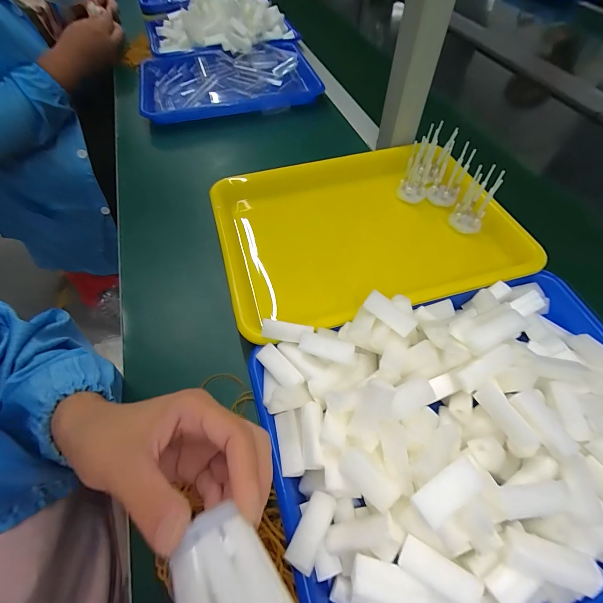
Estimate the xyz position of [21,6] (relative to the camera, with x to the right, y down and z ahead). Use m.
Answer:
(-0.570, -0.600, 0.654)

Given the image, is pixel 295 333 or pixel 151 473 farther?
pixel 295 333

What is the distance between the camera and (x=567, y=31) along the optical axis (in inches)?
51.15

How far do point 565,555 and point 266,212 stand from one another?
0.447 meters

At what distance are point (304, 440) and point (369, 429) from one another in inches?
1.92

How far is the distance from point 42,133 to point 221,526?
88.6cm

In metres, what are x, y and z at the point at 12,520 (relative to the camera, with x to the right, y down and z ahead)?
(-0.181, 0.138, 0.202)

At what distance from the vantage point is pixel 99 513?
0.291 m

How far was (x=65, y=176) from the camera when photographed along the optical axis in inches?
31.18

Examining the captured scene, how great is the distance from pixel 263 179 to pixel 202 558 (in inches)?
15.90

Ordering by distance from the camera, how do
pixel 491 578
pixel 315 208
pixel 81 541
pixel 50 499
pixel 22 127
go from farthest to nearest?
pixel 22 127 → pixel 315 208 → pixel 81 541 → pixel 50 499 → pixel 491 578

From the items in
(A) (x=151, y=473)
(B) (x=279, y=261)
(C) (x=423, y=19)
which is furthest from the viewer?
(B) (x=279, y=261)

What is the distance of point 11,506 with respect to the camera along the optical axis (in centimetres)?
20.4

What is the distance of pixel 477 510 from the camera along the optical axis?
0.193 m

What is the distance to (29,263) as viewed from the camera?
1077mm

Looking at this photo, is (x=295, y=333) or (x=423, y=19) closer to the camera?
(x=295, y=333)

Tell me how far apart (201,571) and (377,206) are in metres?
0.485

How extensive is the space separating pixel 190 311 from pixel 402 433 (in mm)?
884

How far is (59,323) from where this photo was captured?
1.098 feet

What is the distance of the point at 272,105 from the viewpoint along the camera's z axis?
59.7cm

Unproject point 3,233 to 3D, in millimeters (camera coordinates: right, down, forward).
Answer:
(-952, -218, 1027)

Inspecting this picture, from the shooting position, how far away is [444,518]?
0.191 meters
